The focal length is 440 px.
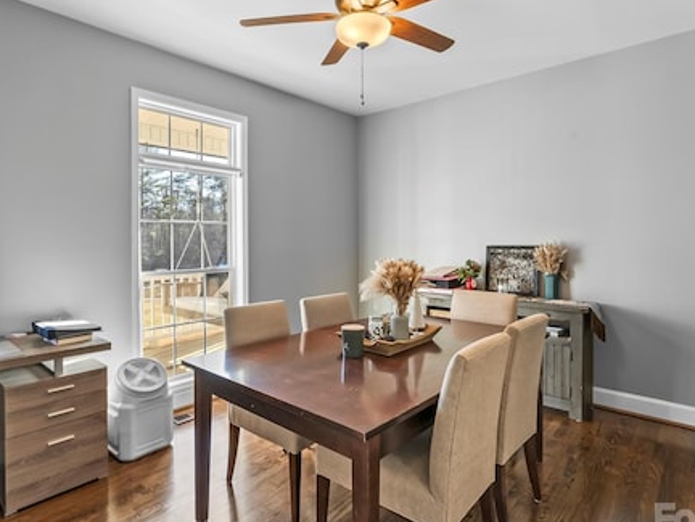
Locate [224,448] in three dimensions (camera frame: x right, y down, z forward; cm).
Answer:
(-79, 119, 275)

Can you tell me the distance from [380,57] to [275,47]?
0.81 metres

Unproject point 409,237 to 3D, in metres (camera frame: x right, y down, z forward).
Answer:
(0.62, -0.25, 4.67)

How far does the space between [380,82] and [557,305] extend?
91.9 inches

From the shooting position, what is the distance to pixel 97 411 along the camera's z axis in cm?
230

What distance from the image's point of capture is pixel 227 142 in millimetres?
3695

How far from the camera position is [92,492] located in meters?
2.22

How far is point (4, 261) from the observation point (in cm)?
238

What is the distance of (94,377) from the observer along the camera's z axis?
2.29m

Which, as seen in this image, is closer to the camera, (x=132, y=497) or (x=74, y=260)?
(x=132, y=497)

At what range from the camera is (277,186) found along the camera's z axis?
4.07 meters

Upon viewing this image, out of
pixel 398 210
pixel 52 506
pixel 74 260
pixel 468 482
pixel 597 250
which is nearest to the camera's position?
pixel 468 482

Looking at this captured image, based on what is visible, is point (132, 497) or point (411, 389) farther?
point (132, 497)

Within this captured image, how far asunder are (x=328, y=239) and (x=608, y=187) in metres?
2.46

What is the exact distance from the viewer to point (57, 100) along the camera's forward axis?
257 cm

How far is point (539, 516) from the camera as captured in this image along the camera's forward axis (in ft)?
7.27

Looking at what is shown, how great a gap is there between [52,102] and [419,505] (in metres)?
2.93

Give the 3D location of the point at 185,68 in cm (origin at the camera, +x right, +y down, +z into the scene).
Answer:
(-125, -148, 326)

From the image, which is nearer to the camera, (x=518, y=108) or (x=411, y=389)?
(x=411, y=389)

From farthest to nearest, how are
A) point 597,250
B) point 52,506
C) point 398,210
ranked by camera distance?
point 398,210 > point 597,250 > point 52,506

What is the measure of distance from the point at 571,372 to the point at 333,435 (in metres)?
2.56

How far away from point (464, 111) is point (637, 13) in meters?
1.51

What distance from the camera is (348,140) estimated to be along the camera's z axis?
491 cm
